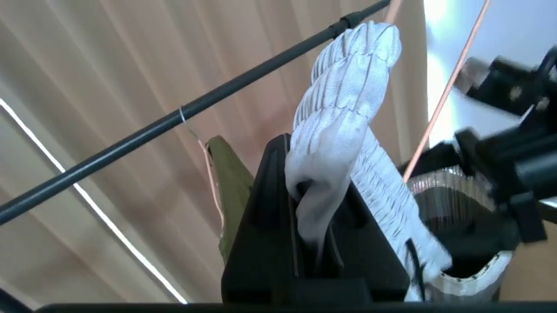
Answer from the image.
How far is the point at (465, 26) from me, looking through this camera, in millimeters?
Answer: 1053mm from the camera.
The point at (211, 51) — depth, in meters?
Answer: It's about 0.712m away.
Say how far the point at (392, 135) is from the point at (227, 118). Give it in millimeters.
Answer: 738mm
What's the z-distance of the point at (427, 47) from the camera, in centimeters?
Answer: 115.0cm.
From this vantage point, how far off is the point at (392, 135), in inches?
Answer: That's 46.4in.
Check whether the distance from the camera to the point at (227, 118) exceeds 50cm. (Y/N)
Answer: Y
